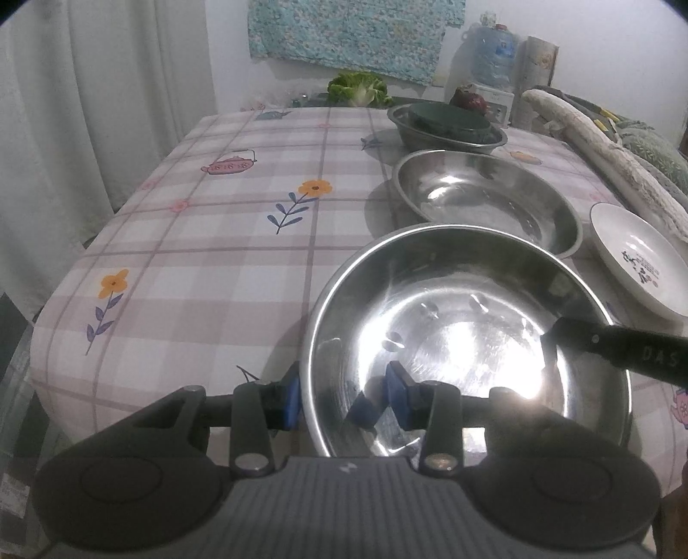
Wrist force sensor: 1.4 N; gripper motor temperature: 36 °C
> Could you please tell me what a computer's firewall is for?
Blocking unwanted network traffic
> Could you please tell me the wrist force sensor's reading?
1.4 N
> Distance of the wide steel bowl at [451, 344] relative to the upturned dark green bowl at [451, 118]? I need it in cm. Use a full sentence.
The vector from the upturned dark green bowl at [451, 118] to the wide steel bowl at [451, 344] has a length of 33.2 cm.
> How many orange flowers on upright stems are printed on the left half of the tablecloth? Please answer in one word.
Two
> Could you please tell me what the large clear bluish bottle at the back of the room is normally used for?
Storing drinking water
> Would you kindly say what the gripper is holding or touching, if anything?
The gripper's jaws are at the rim of the large shiny metal bowl nearest the camera.
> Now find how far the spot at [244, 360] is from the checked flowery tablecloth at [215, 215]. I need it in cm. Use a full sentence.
The actual distance between the checked flowery tablecloth at [215, 215] and the spot at [244, 360] is close to 17.4 cm.
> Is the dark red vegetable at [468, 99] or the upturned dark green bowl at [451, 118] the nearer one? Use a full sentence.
Of the upturned dark green bowl at [451, 118] and the dark red vegetable at [468, 99], the one nearer the lens is the upturned dark green bowl.
